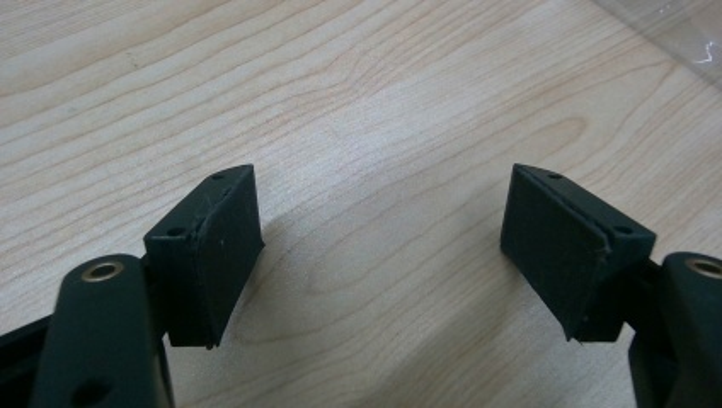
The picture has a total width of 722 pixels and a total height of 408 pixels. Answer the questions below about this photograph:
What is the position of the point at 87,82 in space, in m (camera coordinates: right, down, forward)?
(-0.095, -0.042, 0.127)

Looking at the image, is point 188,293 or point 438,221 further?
point 438,221

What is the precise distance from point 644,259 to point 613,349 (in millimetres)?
45

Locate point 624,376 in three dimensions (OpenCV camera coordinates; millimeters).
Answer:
(65, 43, 90)

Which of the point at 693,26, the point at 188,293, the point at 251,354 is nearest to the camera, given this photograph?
the point at 188,293

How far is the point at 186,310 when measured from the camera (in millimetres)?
71

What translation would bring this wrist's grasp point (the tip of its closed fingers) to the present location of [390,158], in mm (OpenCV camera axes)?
(5, -10, 9)

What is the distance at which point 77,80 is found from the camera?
0.13 metres

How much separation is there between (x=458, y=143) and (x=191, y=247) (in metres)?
0.09

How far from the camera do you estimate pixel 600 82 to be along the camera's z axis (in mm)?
132

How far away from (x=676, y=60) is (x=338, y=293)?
0.495 ft

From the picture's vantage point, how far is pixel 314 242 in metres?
0.10

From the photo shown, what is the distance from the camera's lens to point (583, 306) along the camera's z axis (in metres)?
0.07

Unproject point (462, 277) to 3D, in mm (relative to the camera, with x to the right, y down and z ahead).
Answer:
(28, 20, 101)

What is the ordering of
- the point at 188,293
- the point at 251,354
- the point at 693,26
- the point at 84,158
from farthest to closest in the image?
the point at 693,26, the point at 84,158, the point at 251,354, the point at 188,293

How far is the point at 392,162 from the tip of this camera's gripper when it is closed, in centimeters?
1.3

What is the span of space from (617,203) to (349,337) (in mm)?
89

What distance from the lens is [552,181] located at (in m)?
0.08

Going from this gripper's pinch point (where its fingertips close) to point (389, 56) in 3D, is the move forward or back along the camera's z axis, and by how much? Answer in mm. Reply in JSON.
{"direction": "forward", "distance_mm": 27}

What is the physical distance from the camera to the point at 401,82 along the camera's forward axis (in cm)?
12.9

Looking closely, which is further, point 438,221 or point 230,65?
point 230,65

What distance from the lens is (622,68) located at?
134mm

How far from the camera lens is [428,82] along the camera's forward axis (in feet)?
0.42

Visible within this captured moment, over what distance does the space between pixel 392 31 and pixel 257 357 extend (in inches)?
4.75

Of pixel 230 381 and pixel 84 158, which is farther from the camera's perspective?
pixel 84 158

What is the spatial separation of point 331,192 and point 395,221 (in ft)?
0.07

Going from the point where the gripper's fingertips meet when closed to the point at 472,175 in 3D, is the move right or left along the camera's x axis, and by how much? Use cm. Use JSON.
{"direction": "right", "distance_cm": 3.0}
